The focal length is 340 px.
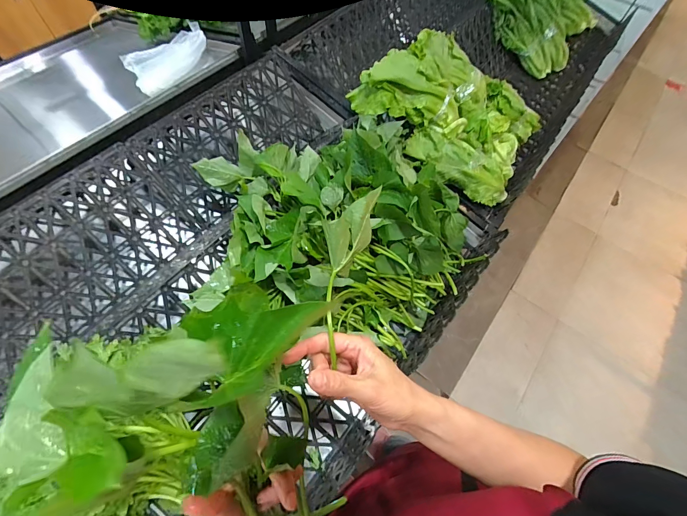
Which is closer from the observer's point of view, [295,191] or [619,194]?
[295,191]

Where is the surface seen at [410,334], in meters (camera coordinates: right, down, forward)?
(0.133, 0.152, 0.672)

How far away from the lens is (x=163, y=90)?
0.768 m

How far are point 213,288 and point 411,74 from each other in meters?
0.591

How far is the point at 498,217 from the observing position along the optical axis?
2.634 ft

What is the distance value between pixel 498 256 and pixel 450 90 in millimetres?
1207

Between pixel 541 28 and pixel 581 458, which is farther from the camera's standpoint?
pixel 541 28

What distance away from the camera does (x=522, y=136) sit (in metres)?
0.905

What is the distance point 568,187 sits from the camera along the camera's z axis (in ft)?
6.798

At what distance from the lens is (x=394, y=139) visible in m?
0.726

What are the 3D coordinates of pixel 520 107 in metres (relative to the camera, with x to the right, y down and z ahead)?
(0.452, -0.383, 0.867)

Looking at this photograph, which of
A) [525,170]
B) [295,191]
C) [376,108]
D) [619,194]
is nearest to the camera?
[295,191]

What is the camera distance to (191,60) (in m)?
0.851

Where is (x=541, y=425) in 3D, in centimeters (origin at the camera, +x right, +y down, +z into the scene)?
(84.6, 71.4, 145.2)

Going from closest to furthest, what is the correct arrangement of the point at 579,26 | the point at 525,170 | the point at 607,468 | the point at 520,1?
the point at 607,468 < the point at 525,170 < the point at 520,1 < the point at 579,26

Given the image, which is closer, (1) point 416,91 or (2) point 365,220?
(2) point 365,220

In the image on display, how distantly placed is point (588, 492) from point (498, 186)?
2.120 feet

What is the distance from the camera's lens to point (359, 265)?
585mm

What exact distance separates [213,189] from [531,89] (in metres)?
1.048

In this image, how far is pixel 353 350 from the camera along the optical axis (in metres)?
0.308

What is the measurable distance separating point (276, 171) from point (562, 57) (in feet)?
3.775

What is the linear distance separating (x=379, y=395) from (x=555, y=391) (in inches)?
60.73

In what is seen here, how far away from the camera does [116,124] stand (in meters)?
0.697
